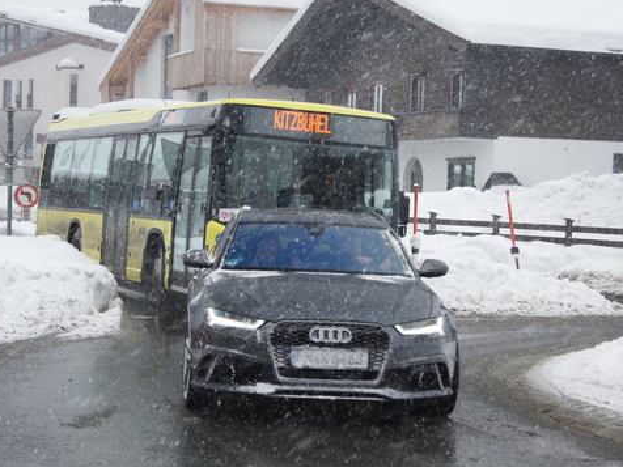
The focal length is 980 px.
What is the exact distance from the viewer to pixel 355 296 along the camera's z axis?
6.68 metres

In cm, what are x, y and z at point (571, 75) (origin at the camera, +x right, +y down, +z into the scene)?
(953, -581, 3591)

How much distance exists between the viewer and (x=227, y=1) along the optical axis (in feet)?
134

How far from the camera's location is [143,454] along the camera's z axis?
19.0 feet

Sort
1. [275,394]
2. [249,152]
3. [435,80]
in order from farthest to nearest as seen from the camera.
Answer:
[435,80] → [249,152] → [275,394]

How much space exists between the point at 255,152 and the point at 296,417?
6001mm

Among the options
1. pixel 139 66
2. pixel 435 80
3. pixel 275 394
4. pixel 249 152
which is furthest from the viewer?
pixel 139 66

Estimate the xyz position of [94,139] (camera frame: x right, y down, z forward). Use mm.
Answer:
(-3780, -1645, 17122)

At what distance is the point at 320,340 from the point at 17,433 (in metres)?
2.02

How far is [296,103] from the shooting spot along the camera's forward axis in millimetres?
13158

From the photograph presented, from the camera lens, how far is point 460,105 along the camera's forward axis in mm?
35463

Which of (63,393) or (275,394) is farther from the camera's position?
(63,393)

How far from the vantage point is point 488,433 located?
671cm

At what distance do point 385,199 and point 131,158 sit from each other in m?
4.46

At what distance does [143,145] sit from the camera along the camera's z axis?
1495 cm

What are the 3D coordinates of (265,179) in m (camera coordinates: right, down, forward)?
(-0.59, -0.68, 12.40)

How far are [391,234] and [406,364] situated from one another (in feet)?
6.33

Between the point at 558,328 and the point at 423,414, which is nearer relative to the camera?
the point at 423,414

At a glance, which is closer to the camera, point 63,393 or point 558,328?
point 63,393

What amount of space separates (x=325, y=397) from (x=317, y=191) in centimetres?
657

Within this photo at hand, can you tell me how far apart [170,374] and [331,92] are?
3619 centimetres

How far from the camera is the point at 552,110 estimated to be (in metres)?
35.8

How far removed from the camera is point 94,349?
988 cm
